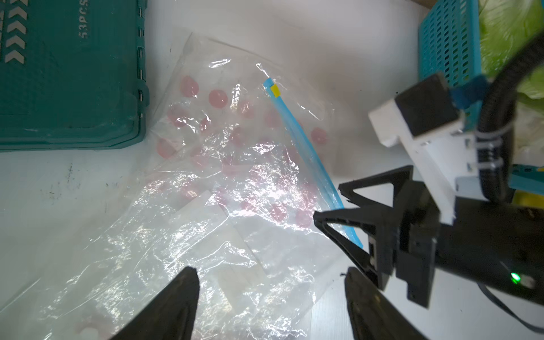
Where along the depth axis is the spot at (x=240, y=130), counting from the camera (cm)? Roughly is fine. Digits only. 27
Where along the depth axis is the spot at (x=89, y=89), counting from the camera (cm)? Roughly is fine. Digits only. 18
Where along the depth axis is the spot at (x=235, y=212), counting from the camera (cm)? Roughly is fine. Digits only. 25
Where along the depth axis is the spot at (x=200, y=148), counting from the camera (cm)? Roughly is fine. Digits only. 25
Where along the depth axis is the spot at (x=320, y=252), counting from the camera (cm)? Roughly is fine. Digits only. 27
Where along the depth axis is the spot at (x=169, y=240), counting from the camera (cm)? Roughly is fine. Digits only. 23
